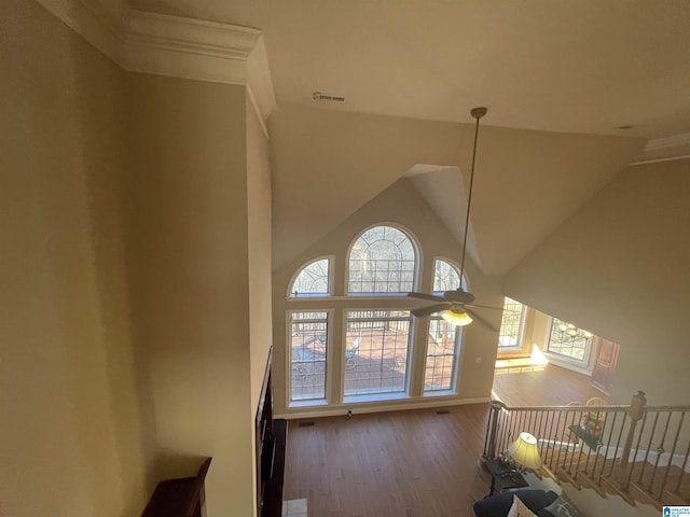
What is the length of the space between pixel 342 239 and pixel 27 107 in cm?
468

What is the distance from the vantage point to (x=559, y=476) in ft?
12.2

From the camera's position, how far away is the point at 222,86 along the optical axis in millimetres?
1501

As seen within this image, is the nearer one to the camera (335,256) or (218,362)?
(218,362)

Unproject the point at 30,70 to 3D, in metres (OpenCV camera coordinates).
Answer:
(-0.95, -0.57, 0.90)

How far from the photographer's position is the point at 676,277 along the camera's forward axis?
3494 millimetres

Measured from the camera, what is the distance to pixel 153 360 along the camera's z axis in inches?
64.5

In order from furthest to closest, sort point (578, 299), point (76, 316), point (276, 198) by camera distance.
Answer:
point (578, 299), point (276, 198), point (76, 316)

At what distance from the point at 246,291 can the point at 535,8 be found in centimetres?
188

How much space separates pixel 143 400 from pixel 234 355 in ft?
1.67

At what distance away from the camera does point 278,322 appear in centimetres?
544

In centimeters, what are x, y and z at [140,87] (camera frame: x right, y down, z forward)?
(-98, -82, 143)

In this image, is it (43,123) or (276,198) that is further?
(276,198)

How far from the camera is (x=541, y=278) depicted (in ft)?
17.5

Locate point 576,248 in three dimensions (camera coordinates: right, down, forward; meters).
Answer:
(3.65, -0.16, 4.72)

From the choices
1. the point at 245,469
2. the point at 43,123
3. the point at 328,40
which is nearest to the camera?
the point at 43,123

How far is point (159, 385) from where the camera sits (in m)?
1.66

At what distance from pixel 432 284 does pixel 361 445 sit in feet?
10.4

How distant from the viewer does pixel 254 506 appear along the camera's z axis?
2059 millimetres

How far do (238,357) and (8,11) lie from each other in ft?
5.18

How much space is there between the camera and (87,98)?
46.2 inches

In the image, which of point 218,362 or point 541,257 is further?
point 541,257

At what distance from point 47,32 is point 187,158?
616mm
